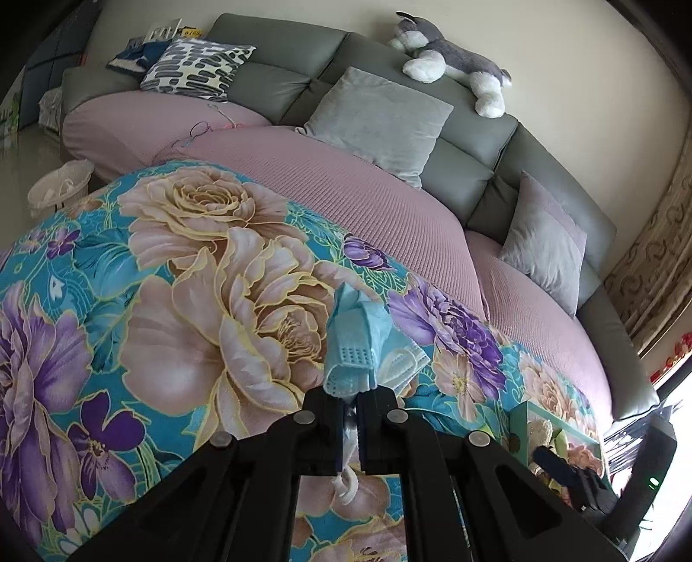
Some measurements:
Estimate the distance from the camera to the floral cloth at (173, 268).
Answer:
0.198 m.
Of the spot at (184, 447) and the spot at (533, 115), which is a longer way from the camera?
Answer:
The spot at (533, 115).
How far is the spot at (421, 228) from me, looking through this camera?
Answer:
0.513 m.
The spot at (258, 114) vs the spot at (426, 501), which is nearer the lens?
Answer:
The spot at (426, 501).
